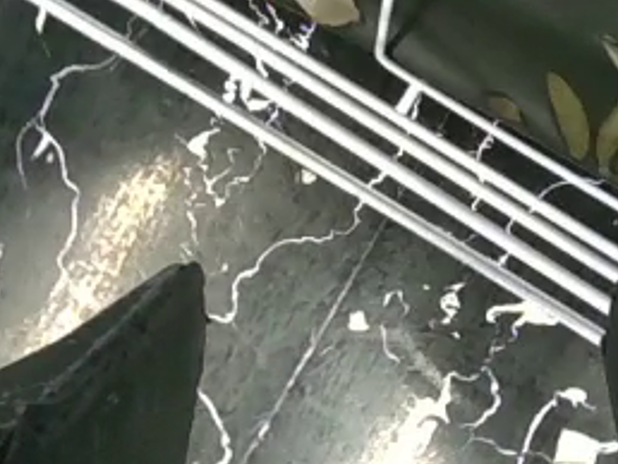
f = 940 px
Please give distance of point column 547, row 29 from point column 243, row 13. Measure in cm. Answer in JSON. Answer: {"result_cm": 11.3}
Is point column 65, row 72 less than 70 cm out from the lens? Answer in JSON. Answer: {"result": true}
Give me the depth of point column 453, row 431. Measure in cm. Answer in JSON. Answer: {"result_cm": 29.9}
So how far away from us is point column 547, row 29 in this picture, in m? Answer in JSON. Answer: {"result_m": 0.221}
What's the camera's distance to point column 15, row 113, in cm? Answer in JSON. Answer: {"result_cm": 31.7}
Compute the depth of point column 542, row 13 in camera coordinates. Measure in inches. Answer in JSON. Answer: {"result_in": 8.5}
